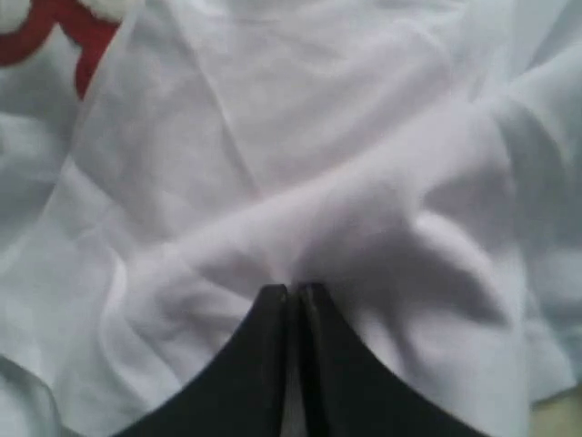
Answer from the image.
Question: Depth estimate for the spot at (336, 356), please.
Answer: about 8.2 cm

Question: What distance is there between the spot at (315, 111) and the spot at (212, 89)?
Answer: about 3.2 cm

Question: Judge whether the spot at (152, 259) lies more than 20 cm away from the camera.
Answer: no

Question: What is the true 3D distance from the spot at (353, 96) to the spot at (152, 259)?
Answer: about 7.5 cm

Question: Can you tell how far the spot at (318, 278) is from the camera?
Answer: about 12.5 cm

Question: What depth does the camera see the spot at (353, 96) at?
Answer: about 13.0 cm

